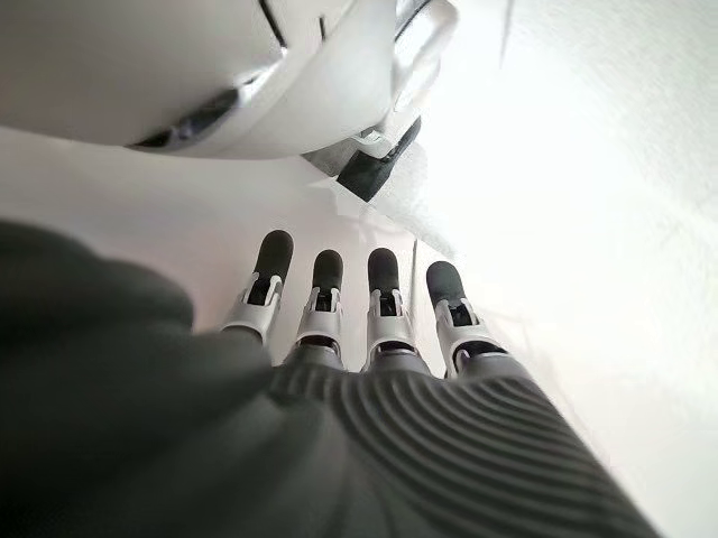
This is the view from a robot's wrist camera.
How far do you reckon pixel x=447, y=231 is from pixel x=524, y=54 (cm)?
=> 27.7
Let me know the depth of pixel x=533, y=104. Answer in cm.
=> 49.5
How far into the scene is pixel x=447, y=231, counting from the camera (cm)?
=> 58.1
